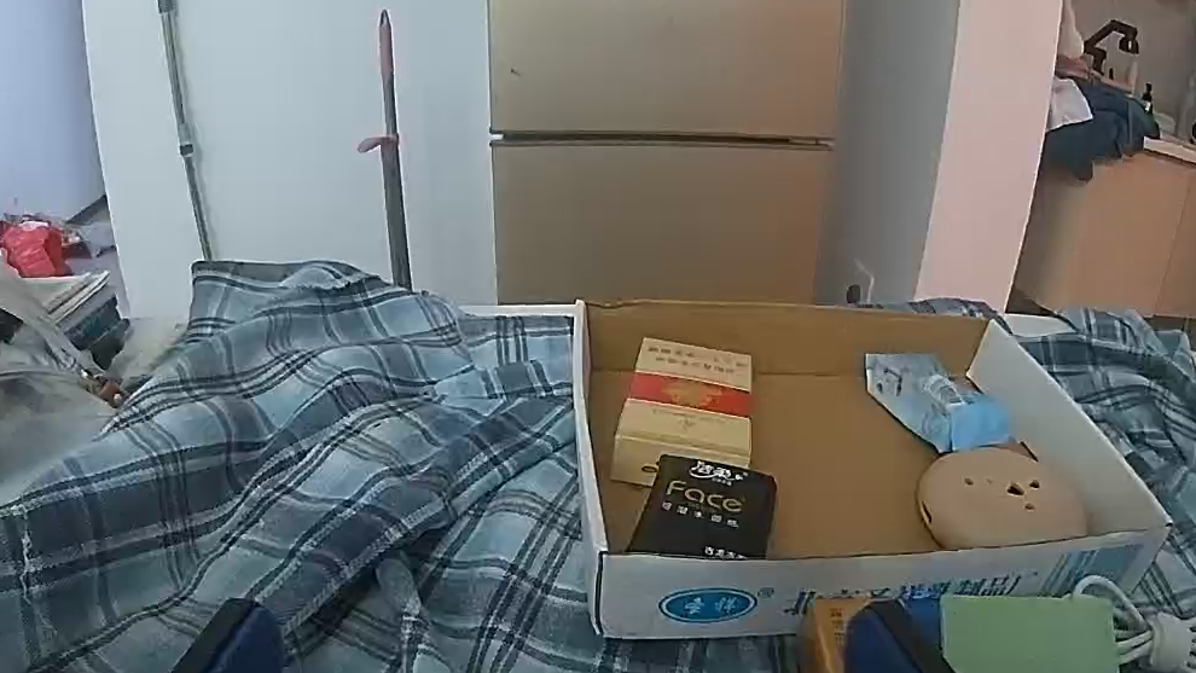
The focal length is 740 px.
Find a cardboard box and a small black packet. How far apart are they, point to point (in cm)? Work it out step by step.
Cardboard box: at (849, 533), depth ~ 28.6 cm
Small black packet: at (701, 511), depth ~ 26.1 cm
Gap in the image plane ~ 7.0 cm
Depth gap = 28.6 - 26.1 = 2.5 cm
Distance = sqrt(gap in the image plane**2 + depth gap**2) = sqrt(7.0**2 + 2.5**2) = 7.4 cm
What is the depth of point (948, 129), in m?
1.115
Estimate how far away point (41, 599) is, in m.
0.185
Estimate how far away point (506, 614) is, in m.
0.248
